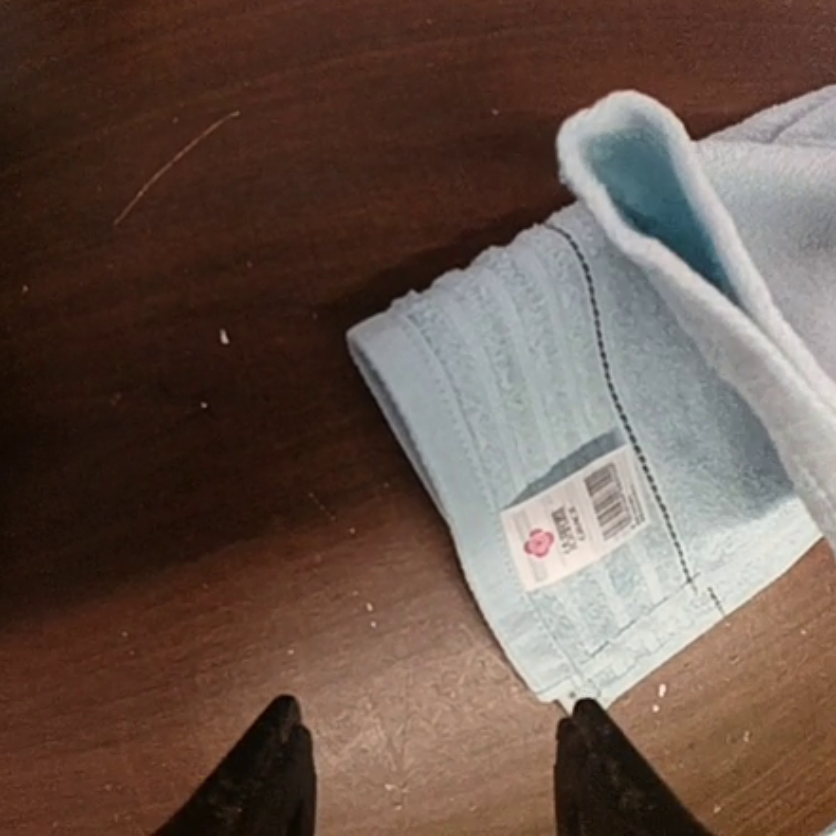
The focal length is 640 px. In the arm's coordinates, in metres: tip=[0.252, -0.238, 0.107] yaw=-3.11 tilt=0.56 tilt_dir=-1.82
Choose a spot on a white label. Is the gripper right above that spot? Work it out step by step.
White label: pixel (582, 520)
Where the gripper would land: (378, 606)
Gap right in the image ≈ 0.062 m
Gap up in the image ≈ 0.027 m
Image right, in the arm's axes = (cos(yaw), sin(yaw)) = (cos(-3.11), sin(-3.11)) = (-1.000, -0.032)
Image up, in the arm's axes = (-sin(yaw), cos(yaw)) = (0.032, -1.000)
Move = gap right · image right + gap up · image up = 0.062 · (-1.000, -0.032) + 0.027 · (0.032, -1.000) = (-0.061, -0.029) m
Target = tip + move = (0.252, -0.238) + (-0.061, -0.029) = (0.191, -0.267) m
Length of the move = √((-0.061)² + (-0.029)²) = 0.068 m
Lined up (within 0.02 m)? 0.068 ≥ 0.02, so no
